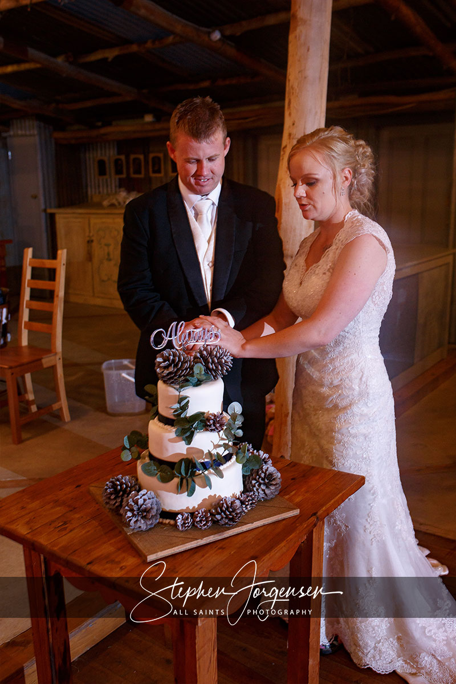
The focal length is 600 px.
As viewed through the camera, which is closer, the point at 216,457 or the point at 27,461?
the point at 216,457

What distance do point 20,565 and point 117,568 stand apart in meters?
1.67

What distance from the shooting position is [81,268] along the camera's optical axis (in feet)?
30.8

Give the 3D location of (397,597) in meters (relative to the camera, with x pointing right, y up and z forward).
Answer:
(0.58, -0.88, 2.07)

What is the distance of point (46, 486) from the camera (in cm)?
171

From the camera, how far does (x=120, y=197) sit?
9.15 m

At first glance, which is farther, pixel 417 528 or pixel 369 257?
pixel 417 528

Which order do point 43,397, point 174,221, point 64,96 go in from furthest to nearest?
point 64,96 > point 43,397 > point 174,221

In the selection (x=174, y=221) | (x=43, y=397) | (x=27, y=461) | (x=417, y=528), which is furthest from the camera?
(x=43, y=397)

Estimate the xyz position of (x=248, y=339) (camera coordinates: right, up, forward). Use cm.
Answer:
(7, 1, 217)

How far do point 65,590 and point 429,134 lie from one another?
6301mm

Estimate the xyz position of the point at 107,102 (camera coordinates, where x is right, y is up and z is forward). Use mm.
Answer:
(-1698, 3376, 8477)

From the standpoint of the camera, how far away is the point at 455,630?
6.82ft

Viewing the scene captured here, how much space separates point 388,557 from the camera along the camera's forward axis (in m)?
2.08

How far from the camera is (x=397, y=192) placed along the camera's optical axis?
721 cm

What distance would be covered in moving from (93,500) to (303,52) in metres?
2.40

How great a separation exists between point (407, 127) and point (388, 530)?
6.06 m

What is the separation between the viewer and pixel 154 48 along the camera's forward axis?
248 inches

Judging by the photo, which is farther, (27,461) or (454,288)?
(454,288)

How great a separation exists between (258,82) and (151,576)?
7114 millimetres

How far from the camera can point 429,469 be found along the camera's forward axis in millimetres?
3713

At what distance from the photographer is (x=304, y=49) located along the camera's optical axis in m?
2.96

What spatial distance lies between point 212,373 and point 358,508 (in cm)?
90
